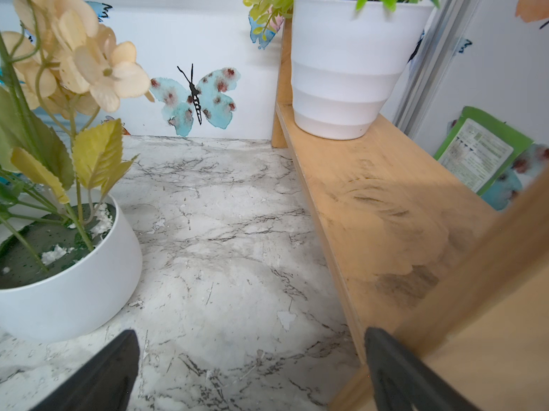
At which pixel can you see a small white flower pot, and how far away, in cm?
(x=52, y=292), 14.4 cm
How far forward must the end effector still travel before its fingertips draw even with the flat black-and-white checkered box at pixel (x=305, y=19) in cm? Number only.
Not in the image
